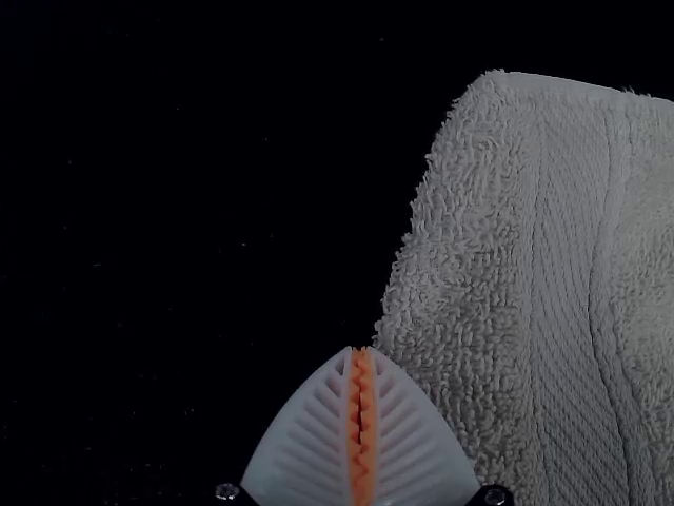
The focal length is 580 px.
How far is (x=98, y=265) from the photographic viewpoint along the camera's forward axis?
5.34 inches
